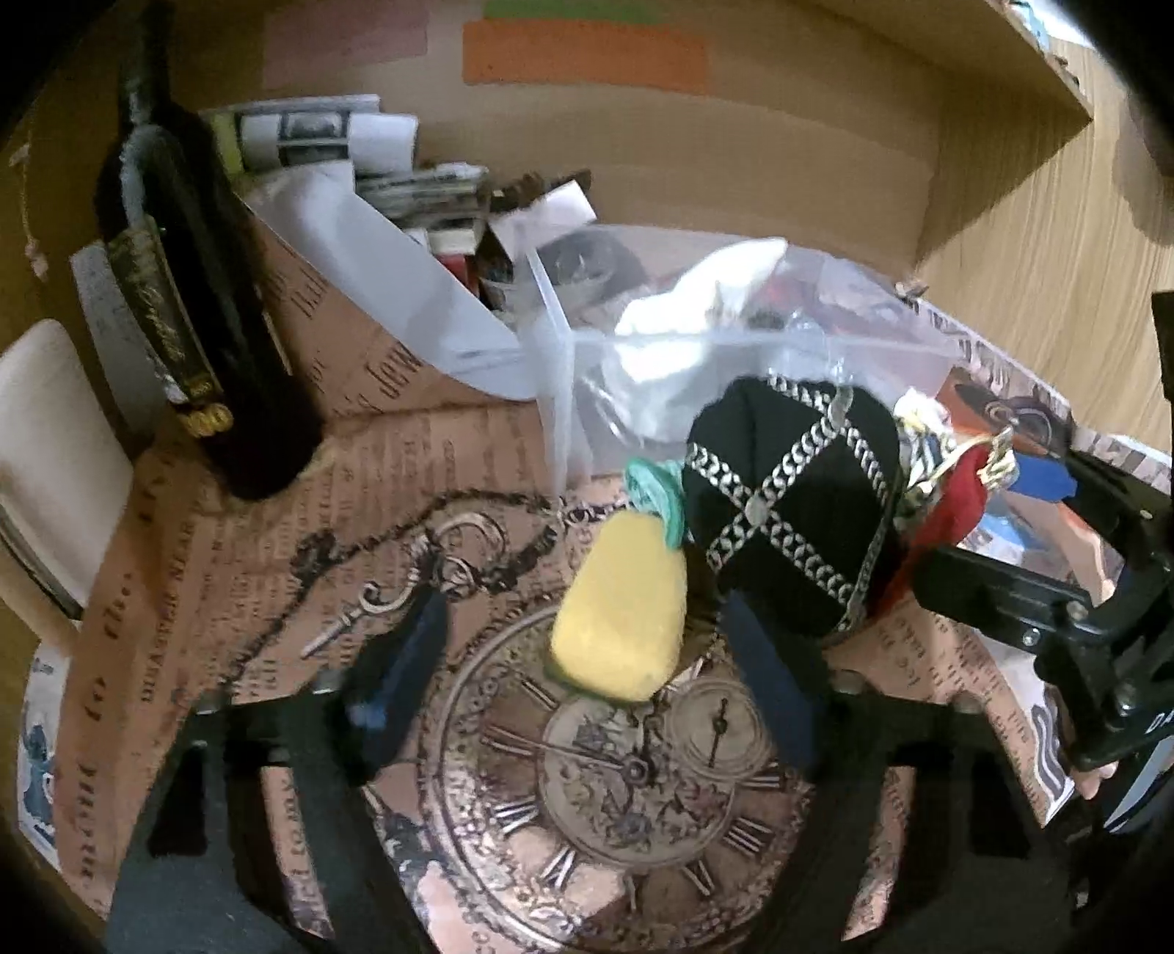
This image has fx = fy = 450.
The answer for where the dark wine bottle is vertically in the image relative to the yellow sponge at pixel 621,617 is up.
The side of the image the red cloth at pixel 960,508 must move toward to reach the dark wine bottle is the left.
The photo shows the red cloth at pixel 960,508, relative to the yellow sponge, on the right.
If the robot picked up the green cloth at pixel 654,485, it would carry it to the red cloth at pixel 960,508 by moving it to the right in the frame.
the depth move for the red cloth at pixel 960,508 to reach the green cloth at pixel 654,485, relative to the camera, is farther
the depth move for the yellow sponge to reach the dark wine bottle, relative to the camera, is farther
